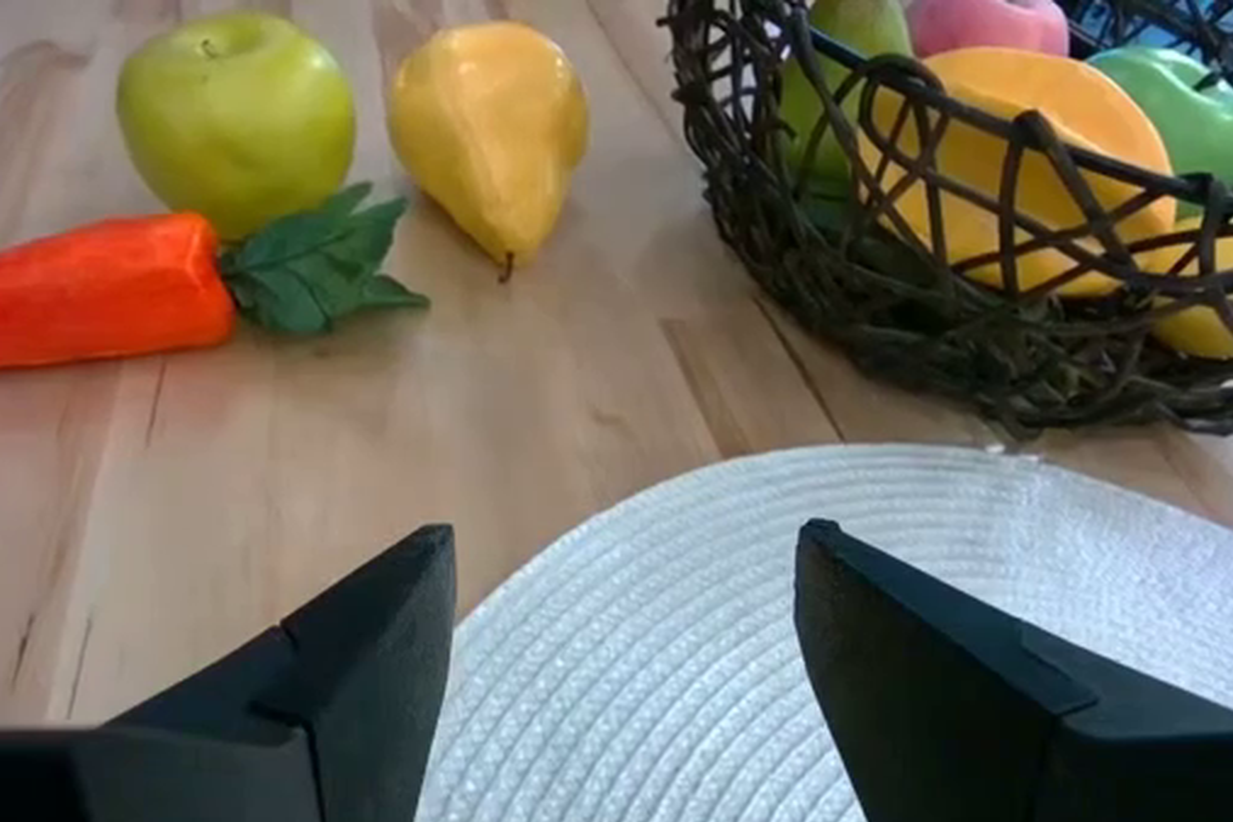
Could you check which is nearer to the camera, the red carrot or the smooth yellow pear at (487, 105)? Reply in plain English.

The red carrot sits closer.

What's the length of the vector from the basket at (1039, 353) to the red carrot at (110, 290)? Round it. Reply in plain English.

The distance is about 0.28 metres.

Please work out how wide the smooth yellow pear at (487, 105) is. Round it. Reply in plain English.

About 0.07 metres, judging by the image.

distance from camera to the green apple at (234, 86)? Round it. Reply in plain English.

Looks like 0.25 metres.

